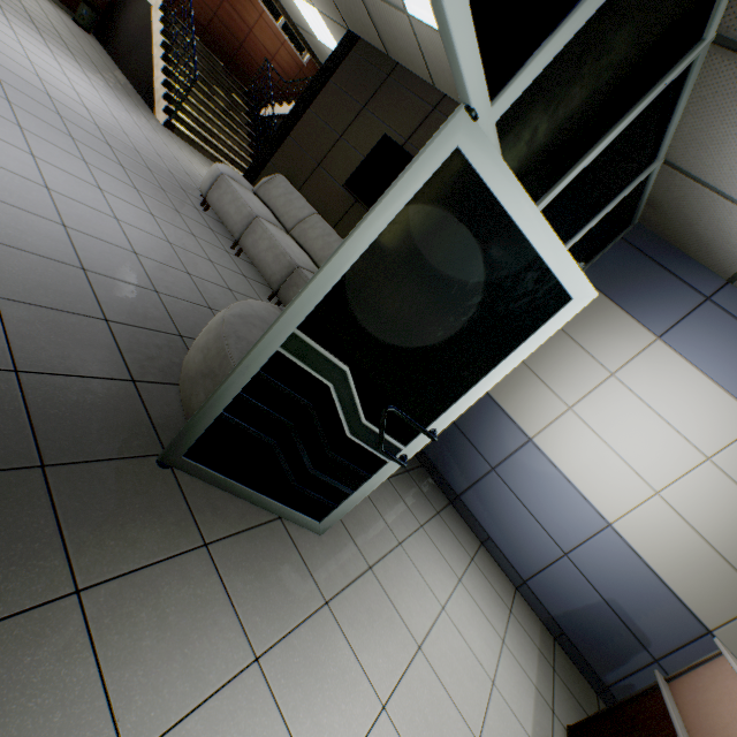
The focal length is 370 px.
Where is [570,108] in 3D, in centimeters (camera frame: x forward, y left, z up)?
(163, -89, 115)

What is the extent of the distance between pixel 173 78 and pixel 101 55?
6.16 ft

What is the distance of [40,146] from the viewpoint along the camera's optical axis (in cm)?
321

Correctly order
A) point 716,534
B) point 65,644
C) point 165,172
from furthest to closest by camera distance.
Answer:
point 165,172, point 716,534, point 65,644

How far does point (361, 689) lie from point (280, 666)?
453 millimetres

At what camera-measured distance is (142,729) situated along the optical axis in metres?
1.09

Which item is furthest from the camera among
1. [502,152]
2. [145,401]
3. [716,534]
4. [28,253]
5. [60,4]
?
[60,4]

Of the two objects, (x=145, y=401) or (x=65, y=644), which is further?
(x=145, y=401)

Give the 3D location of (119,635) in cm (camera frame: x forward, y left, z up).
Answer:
(121, 82, -87)

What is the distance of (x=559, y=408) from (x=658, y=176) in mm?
2114

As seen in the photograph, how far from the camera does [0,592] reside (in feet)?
3.56

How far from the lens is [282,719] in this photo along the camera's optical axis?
138cm

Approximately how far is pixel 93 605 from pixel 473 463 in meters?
3.52

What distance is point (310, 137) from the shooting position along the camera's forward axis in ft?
18.7

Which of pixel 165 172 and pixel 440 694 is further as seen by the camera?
pixel 165 172

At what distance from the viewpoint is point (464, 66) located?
43.6 inches

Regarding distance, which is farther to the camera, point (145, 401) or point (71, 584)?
point (145, 401)

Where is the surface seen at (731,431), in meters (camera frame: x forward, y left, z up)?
(3.13, -3.08, -0.53)

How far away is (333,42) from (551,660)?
9266mm

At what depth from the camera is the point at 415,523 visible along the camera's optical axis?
318 cm

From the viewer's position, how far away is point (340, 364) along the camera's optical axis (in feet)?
5.49

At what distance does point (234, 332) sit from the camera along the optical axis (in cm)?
196

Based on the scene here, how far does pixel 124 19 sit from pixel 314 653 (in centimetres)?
1361
